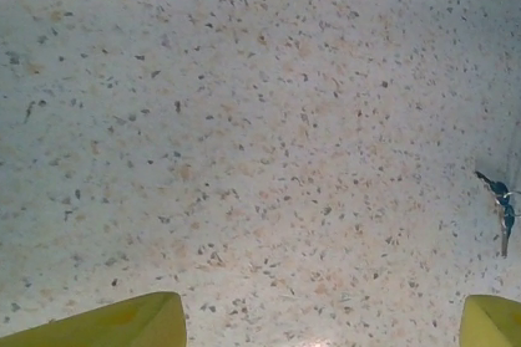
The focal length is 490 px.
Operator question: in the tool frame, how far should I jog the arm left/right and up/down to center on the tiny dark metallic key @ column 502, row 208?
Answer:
It's 0.103 metres to the right and 0.089 metres down.
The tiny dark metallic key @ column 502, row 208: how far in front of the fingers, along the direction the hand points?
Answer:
0.164 metres from the fingertips.
